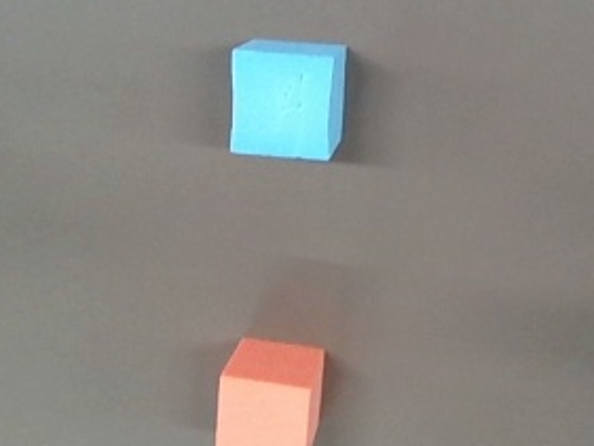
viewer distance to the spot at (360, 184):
54.0 centimetres
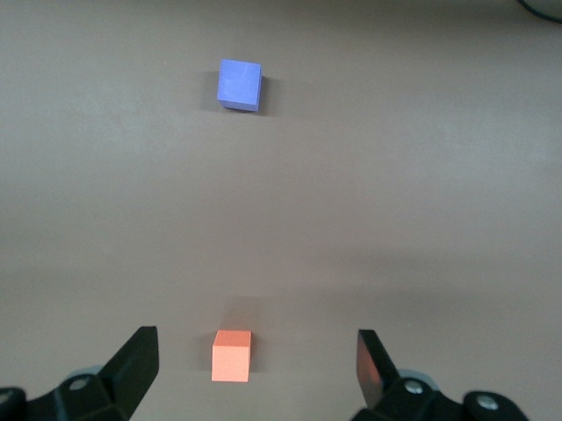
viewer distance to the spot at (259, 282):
60.6 centimetres
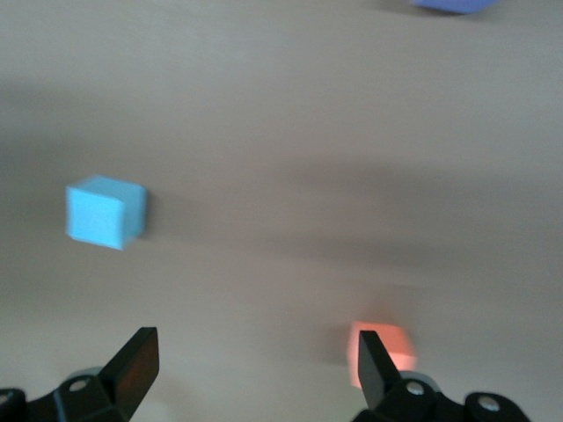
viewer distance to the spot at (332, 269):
45.2 centimetres
